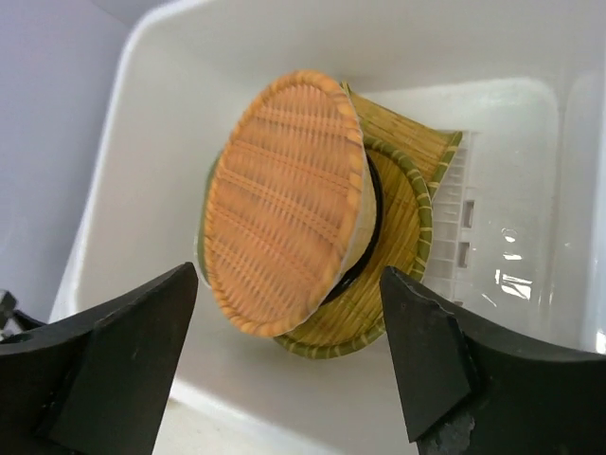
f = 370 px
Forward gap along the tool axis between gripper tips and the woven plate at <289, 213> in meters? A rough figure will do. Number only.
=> 0.08
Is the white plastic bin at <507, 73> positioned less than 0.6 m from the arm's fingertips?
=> Yep
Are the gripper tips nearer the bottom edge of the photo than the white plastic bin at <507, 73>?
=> Yep
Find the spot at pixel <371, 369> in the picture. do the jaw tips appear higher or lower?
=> Higher
